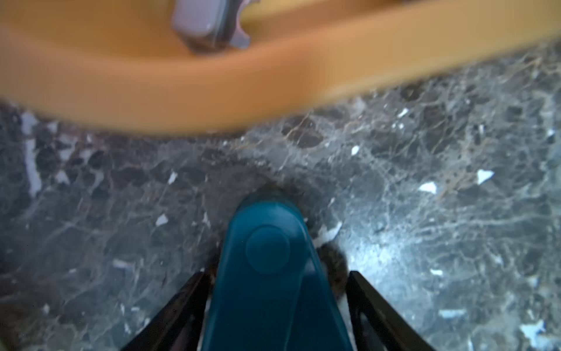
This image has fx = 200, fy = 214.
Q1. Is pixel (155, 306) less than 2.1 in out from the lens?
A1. no

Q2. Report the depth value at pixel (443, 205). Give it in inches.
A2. 3.9 in.

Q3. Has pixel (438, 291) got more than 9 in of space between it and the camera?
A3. no

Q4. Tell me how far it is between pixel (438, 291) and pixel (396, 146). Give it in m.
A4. Somewhere around 0.072 m.

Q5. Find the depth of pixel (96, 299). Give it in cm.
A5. It's about 9.8 cm away.

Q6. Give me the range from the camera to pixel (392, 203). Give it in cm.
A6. Roughly 9.8 cm.

